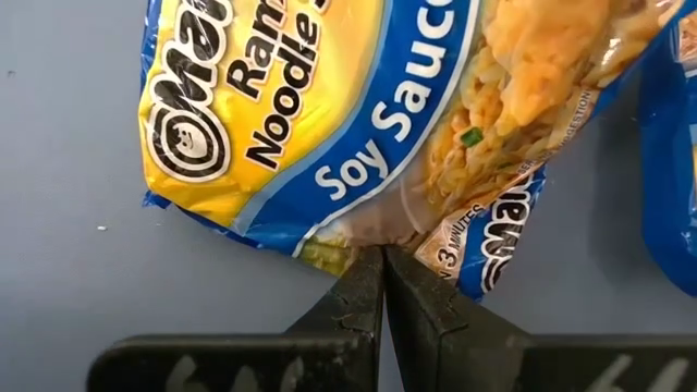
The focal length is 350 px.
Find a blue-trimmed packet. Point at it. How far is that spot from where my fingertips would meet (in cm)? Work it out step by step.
Where the fingertips would meet: pixel (384, 260), depth: about 11.0 cm
Blue-trimmed packet: pixel (669, 82), depth: about 9.1 cm
Forward = object depth - fingertip depth = 9.1 - 11.0 = -1.9 cm
Right of the fingertips: about 7.2 cm
Down from the fingertips: about -4.9 cm
Total distance = sqrt(forward^2 + right^2 + down^2) = sqrt((-1.9)^2 + 7.2^2 + (-4.9)^2) = 8.9 cm
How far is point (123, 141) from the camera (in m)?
0.113
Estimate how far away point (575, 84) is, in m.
0.075
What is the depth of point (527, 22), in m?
0.071
